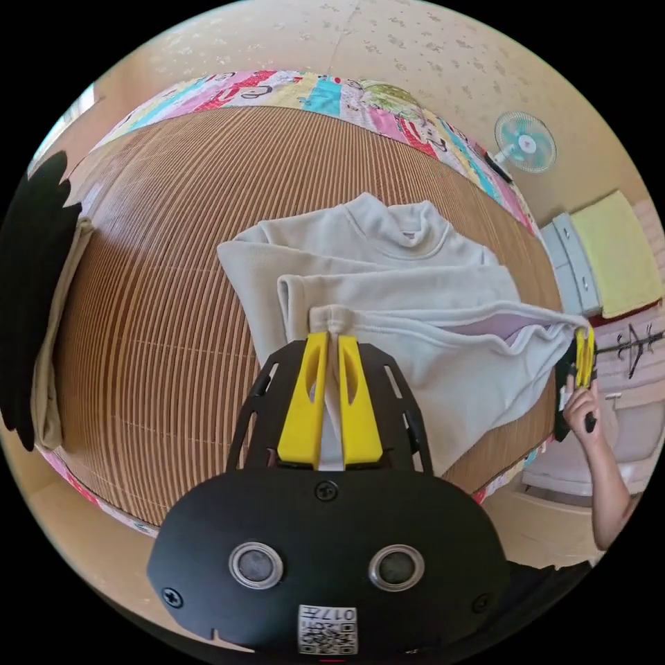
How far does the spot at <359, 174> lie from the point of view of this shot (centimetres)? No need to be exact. Estimated at 28 cm.
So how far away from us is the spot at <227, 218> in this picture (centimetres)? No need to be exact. Close to 20 cm.
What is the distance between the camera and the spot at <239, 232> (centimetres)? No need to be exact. Estimated at 20 cm.
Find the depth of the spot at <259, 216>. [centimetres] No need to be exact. Estimated at 21 cm.
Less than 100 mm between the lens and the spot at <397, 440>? Yep.
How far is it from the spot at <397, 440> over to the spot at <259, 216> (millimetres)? Close to 275 mm.
